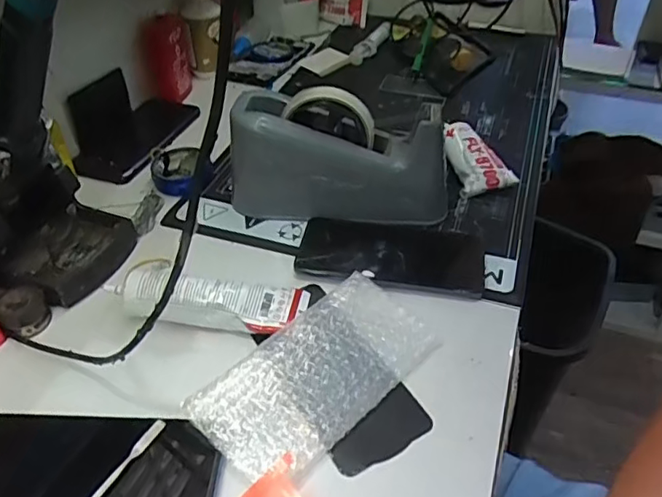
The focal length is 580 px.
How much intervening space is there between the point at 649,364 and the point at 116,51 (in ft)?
4.573

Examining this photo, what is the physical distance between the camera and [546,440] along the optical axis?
1.263 m

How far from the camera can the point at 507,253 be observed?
20.38 inches

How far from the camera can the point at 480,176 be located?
1.892 feet

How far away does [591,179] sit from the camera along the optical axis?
123.6cm

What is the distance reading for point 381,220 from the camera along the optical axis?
566 mm

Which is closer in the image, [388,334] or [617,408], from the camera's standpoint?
[388,334]

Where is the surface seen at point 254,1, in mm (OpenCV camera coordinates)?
(-116, -375, 872)

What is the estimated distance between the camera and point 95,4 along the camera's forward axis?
0.611m

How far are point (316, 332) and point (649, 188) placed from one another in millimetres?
1074

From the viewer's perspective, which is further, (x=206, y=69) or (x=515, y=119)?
(x=206, y=69)

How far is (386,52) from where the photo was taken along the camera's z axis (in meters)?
0.815

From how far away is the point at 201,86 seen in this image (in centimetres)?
77.0

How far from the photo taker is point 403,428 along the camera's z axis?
0.387 meters

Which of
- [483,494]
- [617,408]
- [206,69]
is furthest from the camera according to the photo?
[617,408]

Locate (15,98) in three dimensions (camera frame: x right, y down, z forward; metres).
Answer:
(-0.220, -0.105, 0.402)

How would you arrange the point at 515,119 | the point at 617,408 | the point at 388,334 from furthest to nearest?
the point at 617,408 > the point at 515,119 > the point at 388,334

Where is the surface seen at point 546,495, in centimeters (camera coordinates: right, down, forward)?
(19.9, 22.7, 53.0)

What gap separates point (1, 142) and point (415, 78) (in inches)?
20.36

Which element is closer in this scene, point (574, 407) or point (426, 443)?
point (426, 443)

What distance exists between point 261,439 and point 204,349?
0.101 m

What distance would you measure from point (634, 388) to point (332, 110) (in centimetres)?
125.0

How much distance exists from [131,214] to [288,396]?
0.911 feet
